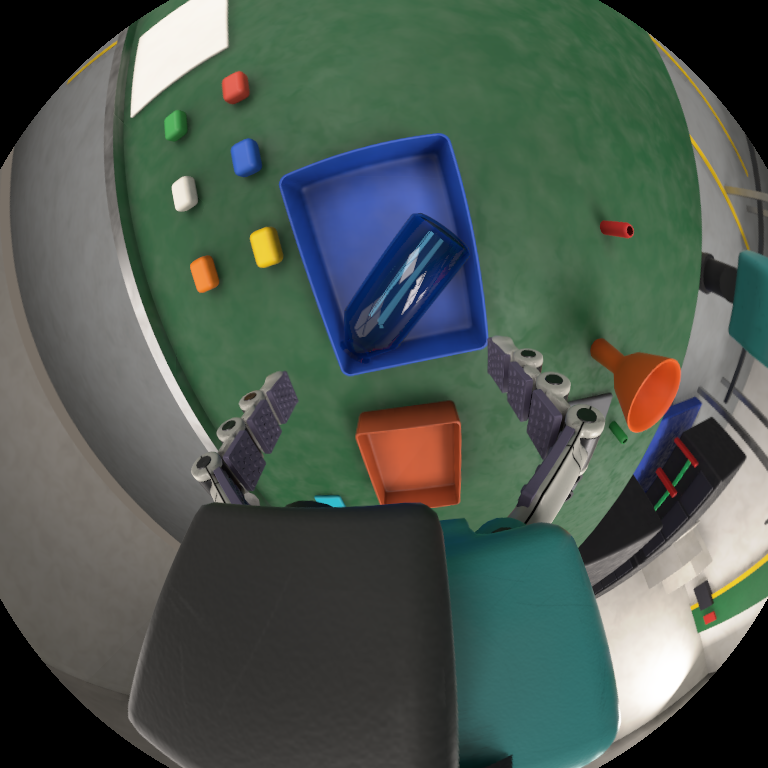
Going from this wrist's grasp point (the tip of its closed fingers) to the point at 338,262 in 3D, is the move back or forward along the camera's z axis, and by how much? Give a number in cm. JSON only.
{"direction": "forward", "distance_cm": 12.4}

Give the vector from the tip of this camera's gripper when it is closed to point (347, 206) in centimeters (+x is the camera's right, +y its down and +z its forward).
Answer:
(-4.1, -18.4, 9.0)

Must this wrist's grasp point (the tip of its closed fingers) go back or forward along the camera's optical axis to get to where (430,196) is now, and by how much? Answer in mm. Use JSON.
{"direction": "forward", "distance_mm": 81}

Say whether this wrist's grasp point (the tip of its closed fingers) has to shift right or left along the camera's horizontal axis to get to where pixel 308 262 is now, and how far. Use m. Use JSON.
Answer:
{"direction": "left", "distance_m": 0.074}

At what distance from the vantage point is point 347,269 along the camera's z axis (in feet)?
0.912

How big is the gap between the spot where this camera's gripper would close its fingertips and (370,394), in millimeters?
222

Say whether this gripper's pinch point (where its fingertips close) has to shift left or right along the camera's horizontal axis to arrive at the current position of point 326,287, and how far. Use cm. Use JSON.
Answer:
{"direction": "left", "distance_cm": 6.5}

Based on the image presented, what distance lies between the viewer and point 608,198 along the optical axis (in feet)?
0.644

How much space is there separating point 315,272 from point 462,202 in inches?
6.22

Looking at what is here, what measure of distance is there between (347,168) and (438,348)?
0.221 meters

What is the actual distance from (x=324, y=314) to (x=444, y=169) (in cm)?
19.9

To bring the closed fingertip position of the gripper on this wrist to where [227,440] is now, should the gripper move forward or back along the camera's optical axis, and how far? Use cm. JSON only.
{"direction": "back", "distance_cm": 4.9}

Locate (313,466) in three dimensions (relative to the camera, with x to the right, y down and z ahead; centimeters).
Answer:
(-12.9, 15.1, 45.9)

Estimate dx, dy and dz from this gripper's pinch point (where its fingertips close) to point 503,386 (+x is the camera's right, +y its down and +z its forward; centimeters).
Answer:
(5.9, 0.9, -2.4)

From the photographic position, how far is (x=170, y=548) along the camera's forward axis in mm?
3861

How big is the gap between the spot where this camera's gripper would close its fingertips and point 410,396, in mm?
224

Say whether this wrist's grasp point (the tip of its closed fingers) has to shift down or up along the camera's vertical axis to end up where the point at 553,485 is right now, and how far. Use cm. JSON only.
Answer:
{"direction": "down", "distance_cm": 3.5}

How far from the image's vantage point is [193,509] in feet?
7.917

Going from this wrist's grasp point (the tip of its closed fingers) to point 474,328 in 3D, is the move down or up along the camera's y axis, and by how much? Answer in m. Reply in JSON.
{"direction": "up", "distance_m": 0.058}

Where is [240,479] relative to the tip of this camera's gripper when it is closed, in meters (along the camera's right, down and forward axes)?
(-0.063, 0.048, -0.053)
